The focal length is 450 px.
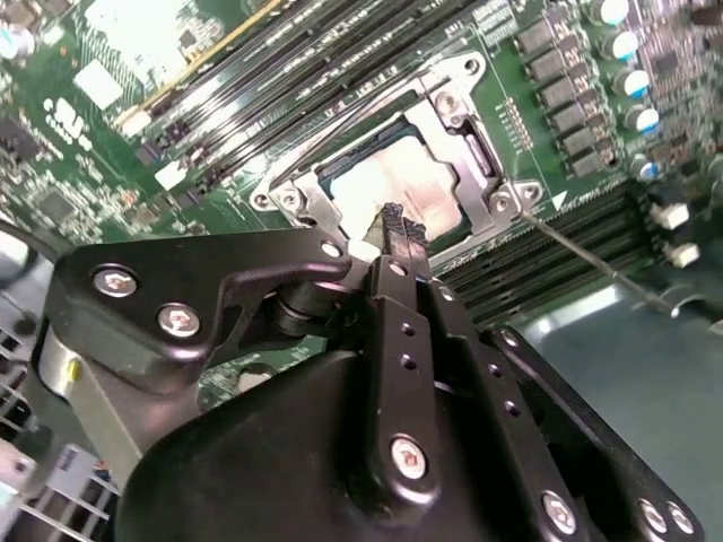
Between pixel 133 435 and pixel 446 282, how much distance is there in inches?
6.17

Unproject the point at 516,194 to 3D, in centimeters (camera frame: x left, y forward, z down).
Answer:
(-6.2, 17.6, -2.9)

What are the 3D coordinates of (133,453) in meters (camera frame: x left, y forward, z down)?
(0.031, 0.061, 0.025)

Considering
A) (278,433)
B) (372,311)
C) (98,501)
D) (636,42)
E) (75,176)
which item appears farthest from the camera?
(98,501)

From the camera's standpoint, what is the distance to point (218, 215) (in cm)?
18.8

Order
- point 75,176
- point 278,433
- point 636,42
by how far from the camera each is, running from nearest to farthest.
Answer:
point 278,433
point 636,42
point 75,176

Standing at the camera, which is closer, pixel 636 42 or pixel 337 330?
pixel 337 330

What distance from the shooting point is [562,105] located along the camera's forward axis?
0.159m

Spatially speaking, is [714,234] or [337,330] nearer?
[337,330]

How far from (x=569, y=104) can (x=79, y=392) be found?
166mm

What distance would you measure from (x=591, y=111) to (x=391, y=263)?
103mm

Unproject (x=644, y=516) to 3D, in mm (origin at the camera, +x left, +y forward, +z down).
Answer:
(-48, 75, 42)

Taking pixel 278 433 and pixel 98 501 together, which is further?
pixel 98 501

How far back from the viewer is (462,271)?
19.9 centimetres

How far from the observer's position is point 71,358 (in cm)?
7.0

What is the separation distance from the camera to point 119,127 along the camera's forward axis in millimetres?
168

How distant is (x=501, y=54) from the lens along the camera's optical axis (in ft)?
0.504

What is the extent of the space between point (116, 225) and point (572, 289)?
0.203 m

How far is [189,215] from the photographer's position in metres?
0.188

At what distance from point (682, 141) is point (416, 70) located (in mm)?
106

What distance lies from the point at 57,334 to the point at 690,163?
8.33 inches

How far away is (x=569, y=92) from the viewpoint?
0.154m

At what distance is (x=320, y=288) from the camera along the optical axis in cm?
10.7
